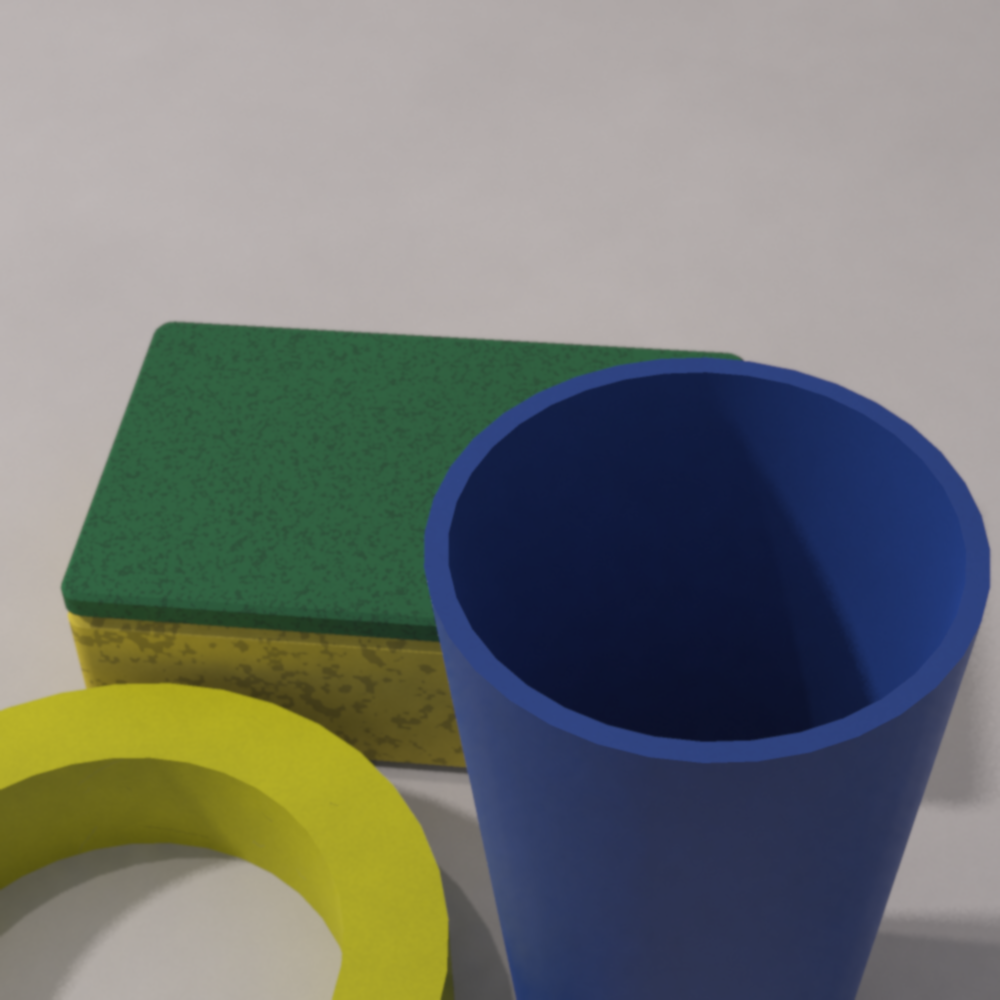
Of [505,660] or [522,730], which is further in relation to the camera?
[505,660]

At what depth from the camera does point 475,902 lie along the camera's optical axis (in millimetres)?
365

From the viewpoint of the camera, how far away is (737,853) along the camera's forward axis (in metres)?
0.254

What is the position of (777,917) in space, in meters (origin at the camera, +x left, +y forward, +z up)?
(-0.035, 0.268, -0.052)

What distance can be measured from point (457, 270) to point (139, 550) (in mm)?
143

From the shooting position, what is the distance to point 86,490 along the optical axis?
17.34 inches

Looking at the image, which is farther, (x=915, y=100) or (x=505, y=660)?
(x=915, y=100)

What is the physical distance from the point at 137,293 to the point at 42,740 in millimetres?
153

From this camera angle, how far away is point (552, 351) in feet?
1.330

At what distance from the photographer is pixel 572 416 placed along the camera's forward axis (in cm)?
28.6

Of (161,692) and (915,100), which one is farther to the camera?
(915,100)

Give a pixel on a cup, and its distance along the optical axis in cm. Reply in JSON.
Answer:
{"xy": [700, 626], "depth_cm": 31.6}

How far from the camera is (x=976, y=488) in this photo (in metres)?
0.433

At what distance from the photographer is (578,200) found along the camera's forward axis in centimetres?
50.7

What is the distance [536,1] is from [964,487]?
0.332 m

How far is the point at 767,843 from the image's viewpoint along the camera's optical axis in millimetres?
254

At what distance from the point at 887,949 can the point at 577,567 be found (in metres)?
0.099

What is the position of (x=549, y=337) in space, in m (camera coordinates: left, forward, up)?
(-0.011, 0.471, 0.036)
